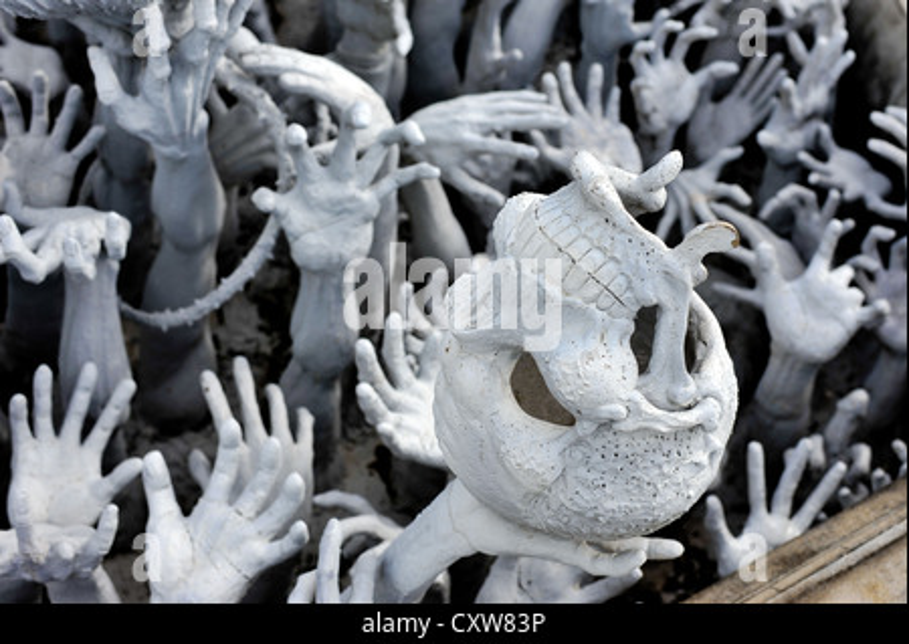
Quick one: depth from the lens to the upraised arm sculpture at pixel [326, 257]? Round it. approx. 1.99 m
